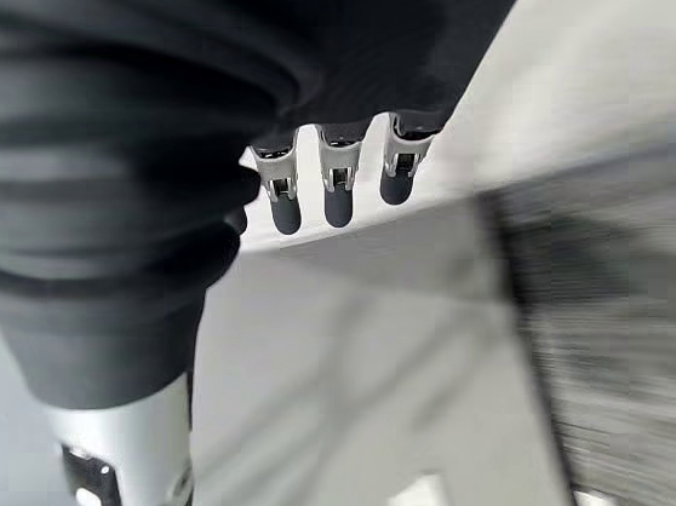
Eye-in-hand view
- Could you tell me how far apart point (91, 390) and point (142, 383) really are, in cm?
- 1.0 centimetres
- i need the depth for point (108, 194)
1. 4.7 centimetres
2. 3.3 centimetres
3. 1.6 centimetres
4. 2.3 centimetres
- 1. 4.7 centimetres
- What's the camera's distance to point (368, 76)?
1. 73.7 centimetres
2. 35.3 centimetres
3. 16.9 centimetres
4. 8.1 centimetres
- 4. 8.1 centimetres
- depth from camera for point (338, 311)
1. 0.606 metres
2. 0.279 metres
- 1. 0.606 metres
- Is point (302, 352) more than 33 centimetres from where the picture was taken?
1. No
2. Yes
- 2. Yes
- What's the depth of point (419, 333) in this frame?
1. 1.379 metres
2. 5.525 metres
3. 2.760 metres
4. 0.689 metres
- 4. 0.689 metres
